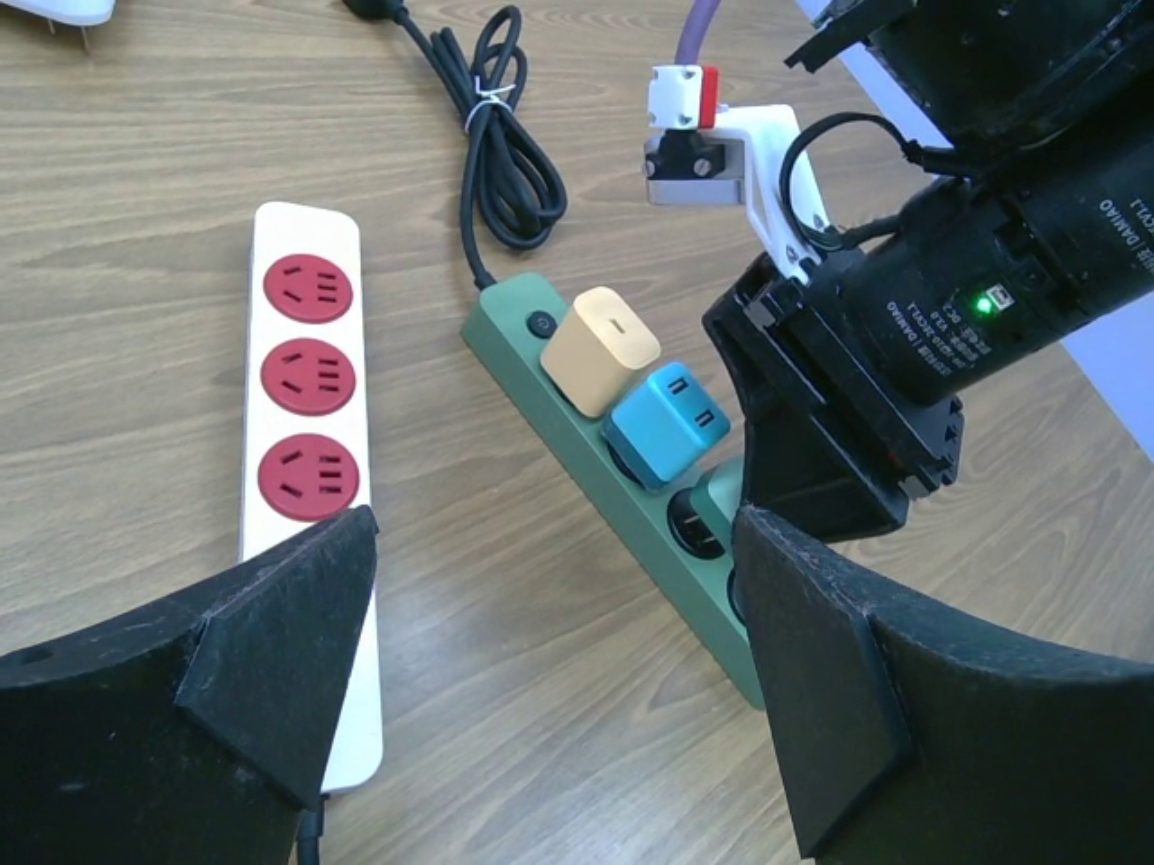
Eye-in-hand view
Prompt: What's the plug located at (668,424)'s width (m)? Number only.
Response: 0.05

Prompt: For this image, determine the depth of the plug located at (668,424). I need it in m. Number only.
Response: 0.30

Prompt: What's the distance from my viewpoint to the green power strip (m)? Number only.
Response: 0.33

